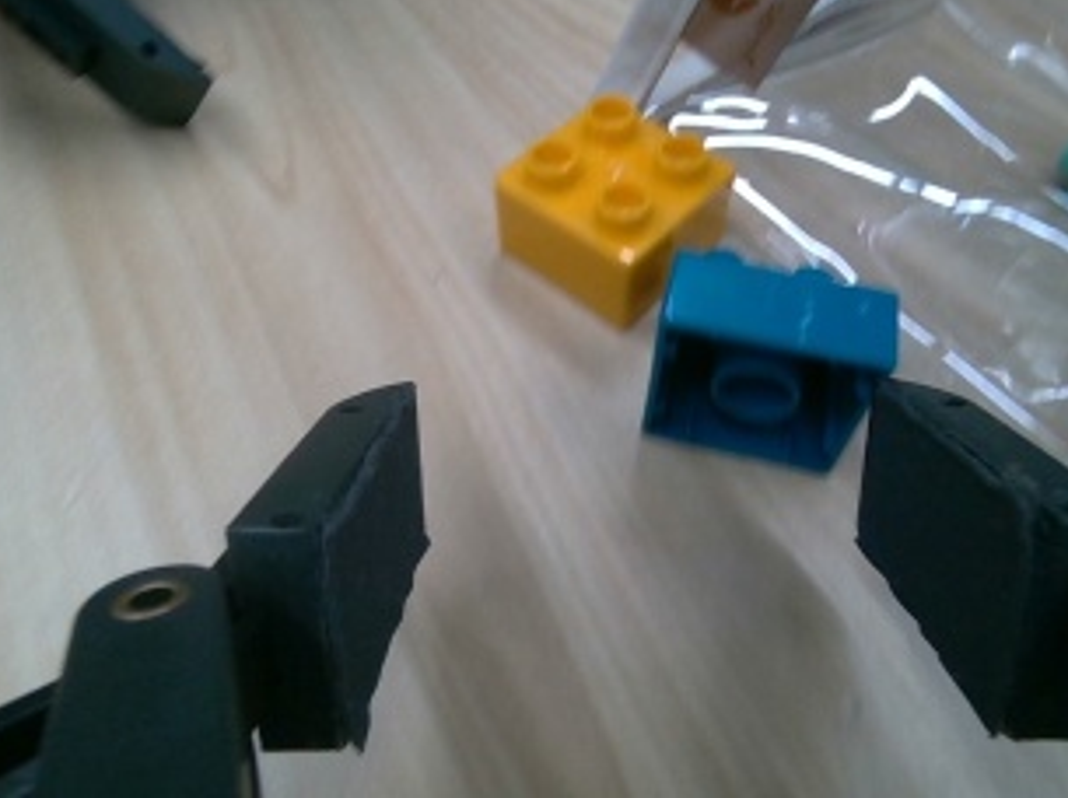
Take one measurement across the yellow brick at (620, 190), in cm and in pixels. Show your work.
Physical size ≈ 3.4 cm
Edges: (557, 285), (660, 131)
Size in pixels = √((660 − 557)² + (285 − 131)²) = 185 px
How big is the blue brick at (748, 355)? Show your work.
Physical size ≈ 3.0 cm
Edges: (659, 336), (878, 384)
Size in pixels = √((878 − 659)² + (384 − 336)²) = 224 px
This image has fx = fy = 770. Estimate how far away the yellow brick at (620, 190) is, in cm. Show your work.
Depth = focal length × physical size / size in pixels = 770 × 3.4 / 185 = 14.2 cm
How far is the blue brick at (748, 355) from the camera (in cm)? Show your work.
Depth = focal length × physical size / size in pixels = 770 × 3.0 / 224 = 10.3 cm
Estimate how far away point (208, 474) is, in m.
0.12
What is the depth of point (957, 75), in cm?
18.0
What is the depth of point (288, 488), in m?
0.07
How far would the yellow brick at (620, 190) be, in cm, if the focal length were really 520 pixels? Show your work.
Depth = focal length × physical size / size in pixels = 520 × 3.4 / 185 = 9.6 cm
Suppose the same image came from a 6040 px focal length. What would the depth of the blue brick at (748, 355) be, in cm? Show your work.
Depth = focal length × physical size / size in pixels = 6040 × 3.0 / 224 = 80.9 cm
